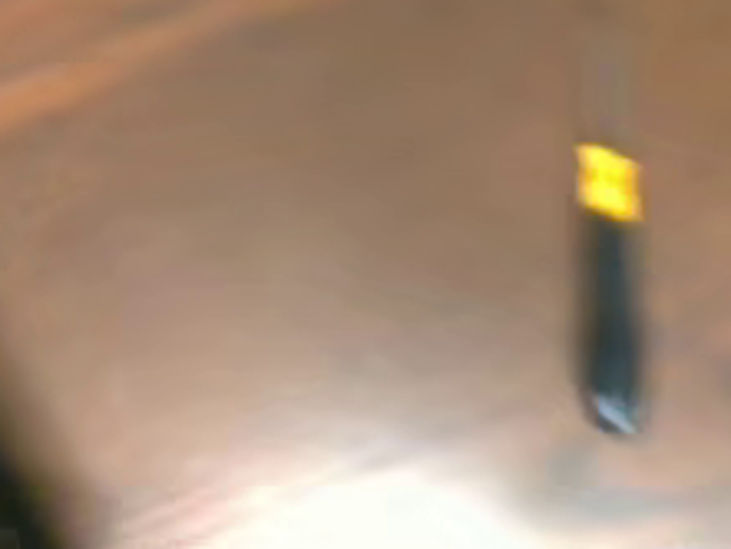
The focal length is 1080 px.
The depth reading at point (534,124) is 0.375 meters.
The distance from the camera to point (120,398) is 0.406 meters.
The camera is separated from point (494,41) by 0.373 meters.
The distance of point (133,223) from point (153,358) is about 0.049 meters.
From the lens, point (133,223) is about 0.397 meters away.
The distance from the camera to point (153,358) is 0.402 meters.
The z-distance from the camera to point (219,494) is 0.406 meters.
